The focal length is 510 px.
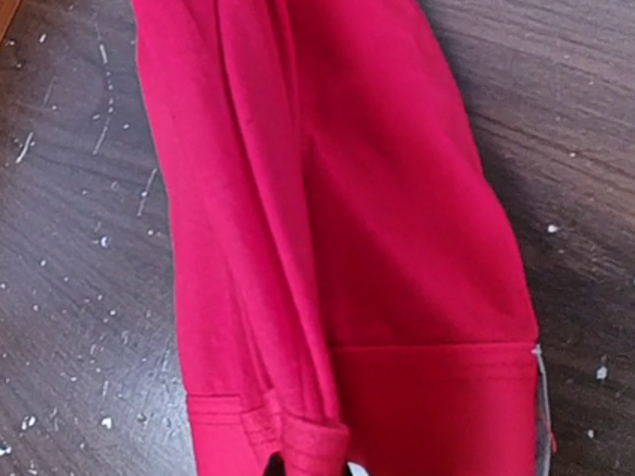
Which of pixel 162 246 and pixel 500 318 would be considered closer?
pixel 500 318

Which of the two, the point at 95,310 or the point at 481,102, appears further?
the point at 95,310

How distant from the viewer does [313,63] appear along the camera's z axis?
133mm

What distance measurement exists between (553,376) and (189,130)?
0.106 metres

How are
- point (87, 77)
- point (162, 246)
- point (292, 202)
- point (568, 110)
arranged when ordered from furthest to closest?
point (87, 77)
point (162, 246)
point (568, 110)
point (292, 202)

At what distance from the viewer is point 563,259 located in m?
0.122

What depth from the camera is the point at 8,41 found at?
9.64 inches

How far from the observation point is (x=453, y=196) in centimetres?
11.7

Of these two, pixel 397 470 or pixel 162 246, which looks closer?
pixel 397 470

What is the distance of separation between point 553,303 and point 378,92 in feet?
0.233

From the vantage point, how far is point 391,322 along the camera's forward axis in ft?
0.381

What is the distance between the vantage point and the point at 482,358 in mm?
110

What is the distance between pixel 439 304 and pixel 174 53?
0.082m

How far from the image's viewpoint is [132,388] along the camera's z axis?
0.558 feet

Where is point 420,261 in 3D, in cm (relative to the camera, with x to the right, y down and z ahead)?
(2.4, 0.5, 11.6)

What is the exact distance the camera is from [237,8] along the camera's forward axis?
0.112 metres

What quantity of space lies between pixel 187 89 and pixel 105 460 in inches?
5.78

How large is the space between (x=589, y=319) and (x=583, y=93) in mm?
61

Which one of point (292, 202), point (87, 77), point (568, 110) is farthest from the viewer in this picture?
point (87, 77)

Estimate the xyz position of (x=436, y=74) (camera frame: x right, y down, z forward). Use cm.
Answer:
(3.2, -4.3, 12.8)

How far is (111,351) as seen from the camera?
0.177m

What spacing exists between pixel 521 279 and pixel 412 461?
0.165 feet

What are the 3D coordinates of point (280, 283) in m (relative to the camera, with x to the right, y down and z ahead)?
(-0.007, 0.008, 0.093)
